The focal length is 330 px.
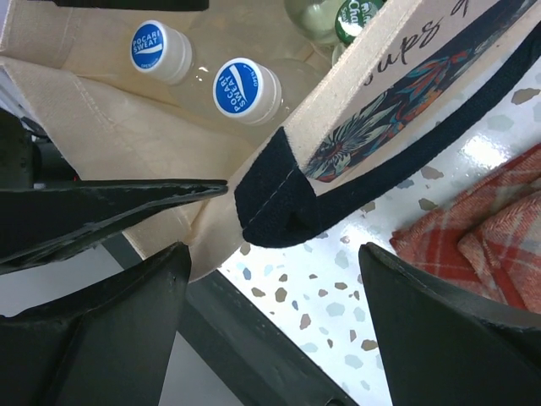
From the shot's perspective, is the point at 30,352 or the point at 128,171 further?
the point at 128,171

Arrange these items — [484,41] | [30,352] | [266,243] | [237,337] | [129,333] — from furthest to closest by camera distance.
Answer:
[237,337] → [484,41] → [266,243] → [129,333] → [30,352]

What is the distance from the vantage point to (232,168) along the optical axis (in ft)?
0.750

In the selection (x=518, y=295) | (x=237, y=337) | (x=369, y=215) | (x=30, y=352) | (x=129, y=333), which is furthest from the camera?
(x=237, y=337)

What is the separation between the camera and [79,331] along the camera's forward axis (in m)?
0.065

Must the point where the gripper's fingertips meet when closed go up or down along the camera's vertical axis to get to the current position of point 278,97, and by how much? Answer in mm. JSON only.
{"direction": "up", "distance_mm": 75}

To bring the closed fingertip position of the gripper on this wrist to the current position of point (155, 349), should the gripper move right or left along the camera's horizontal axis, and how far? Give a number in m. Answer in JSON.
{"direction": "left", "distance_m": 0.037}

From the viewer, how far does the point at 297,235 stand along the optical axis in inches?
5.16

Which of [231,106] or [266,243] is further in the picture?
[231,106]

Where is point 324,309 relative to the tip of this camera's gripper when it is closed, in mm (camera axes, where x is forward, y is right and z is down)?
(222, 54, 95)

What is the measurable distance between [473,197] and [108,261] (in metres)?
0.496

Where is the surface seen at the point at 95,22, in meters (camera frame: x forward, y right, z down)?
(0.181, -0.100, -0.102)

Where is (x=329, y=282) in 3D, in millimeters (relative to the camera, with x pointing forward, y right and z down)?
(367, 57, 82)

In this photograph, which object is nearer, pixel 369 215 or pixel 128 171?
pixel 128 171

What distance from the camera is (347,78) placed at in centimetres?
10.7

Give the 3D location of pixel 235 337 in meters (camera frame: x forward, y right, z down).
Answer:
(0.418, -0.053, 0.162)

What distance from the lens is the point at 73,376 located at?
0.209 ft

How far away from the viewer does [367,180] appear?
0.549ft

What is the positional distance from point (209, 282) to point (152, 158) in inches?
11.09

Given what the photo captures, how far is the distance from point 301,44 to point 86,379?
1.131 ft

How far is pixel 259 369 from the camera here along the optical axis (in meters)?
0.405

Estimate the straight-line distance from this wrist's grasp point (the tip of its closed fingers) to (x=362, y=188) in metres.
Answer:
0.053

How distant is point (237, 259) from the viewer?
416mm

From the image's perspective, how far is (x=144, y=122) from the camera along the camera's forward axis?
0.192m

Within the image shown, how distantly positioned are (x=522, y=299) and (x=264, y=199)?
0.267 m

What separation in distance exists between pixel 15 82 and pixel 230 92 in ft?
0.349

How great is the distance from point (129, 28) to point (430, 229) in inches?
10.82
